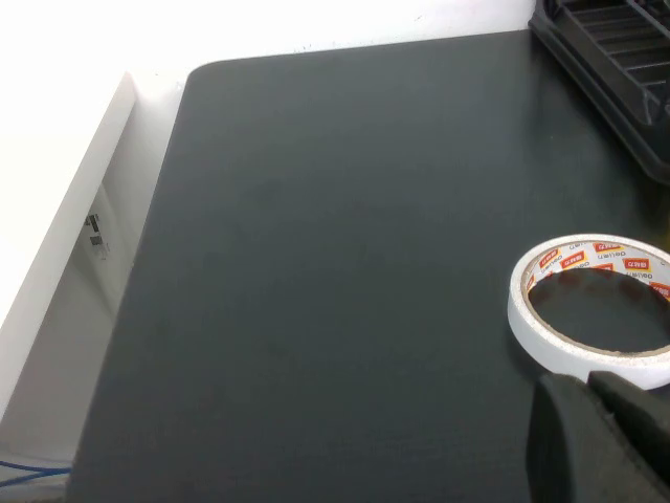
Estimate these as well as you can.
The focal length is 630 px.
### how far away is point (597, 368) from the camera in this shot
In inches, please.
11.5 inches

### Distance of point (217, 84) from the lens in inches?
23.9 inches

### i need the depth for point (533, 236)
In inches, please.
15.3 inches

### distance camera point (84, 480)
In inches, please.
11.4 inches

